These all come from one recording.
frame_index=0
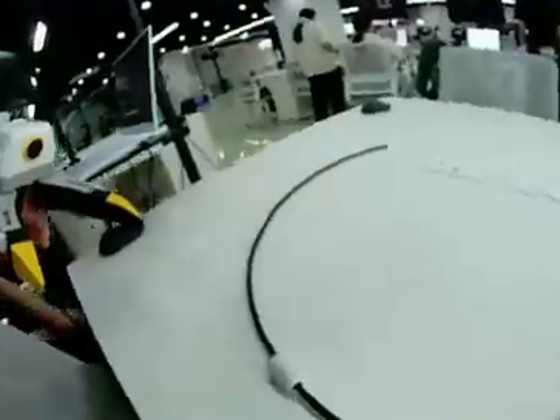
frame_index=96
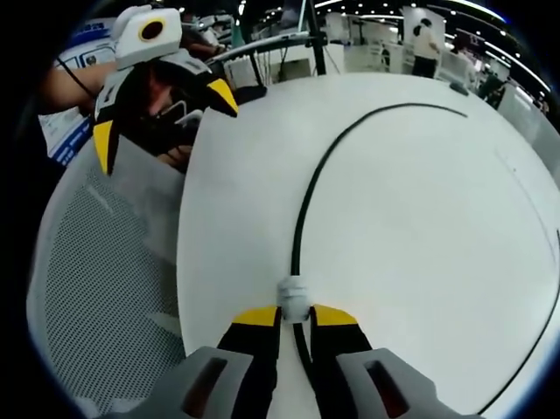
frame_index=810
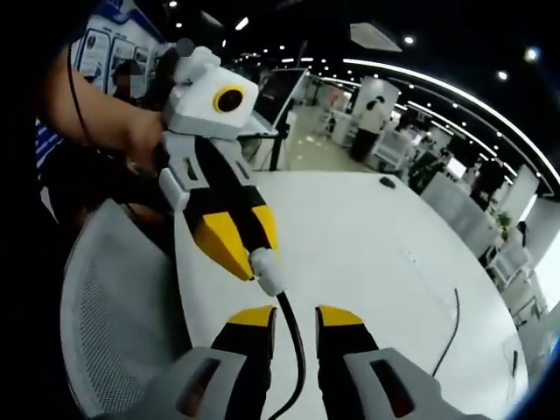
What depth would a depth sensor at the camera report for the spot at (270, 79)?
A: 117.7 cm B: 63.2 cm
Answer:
B
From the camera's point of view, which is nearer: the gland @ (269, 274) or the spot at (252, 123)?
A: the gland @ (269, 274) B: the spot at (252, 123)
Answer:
A
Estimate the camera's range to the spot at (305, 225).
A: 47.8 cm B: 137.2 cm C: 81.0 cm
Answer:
A
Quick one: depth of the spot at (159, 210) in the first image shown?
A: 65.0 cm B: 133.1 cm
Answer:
A
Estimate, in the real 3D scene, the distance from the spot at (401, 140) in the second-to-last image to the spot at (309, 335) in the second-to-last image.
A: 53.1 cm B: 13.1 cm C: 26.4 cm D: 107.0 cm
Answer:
C
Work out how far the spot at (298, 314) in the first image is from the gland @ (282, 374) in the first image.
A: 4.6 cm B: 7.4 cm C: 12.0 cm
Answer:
B
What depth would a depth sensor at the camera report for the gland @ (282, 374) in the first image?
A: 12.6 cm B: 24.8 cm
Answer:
B
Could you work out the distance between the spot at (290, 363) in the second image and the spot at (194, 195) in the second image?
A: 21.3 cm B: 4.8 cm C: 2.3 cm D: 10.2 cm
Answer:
A
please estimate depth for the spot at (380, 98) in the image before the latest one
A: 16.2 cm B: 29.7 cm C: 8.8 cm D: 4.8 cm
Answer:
B
